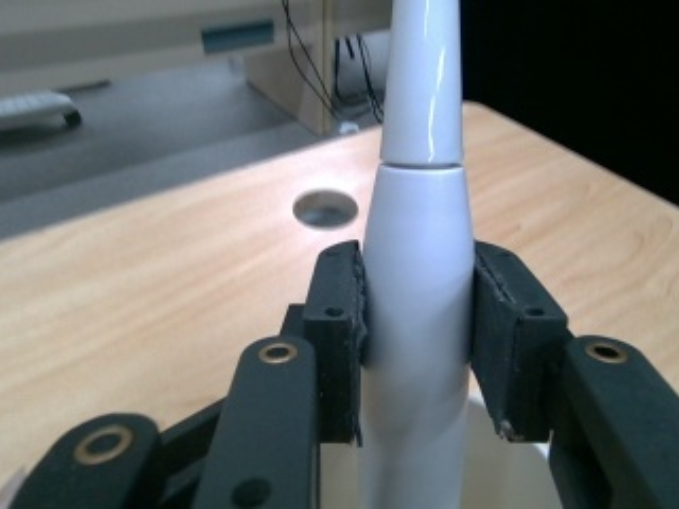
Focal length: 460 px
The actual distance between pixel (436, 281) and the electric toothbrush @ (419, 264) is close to 0.5 centimetres.
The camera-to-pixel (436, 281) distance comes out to 8.8 centimetres.
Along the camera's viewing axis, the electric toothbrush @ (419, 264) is 8.8 centimetres out.
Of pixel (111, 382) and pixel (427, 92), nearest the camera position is pixel (427, 92).
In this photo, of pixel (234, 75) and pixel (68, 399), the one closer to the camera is pixel (68, 399).
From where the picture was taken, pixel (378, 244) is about 9.1 centimetres away.
